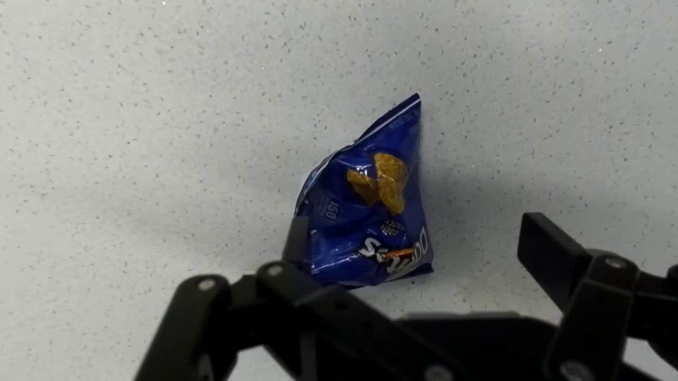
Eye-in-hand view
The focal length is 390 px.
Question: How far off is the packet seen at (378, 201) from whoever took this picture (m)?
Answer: Seen from the camera, the packet seen at (378, 201) lies at a depth of 0.256 metres.

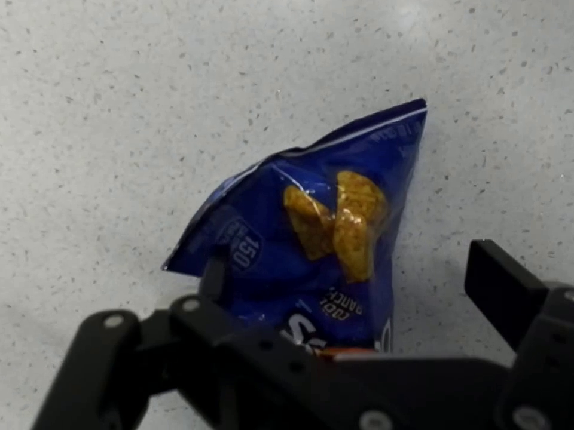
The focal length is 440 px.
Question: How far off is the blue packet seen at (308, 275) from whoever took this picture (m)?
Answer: Seen from the camera, the blue packet seen at (308, 275) lies at a depth of 0.166 metres.

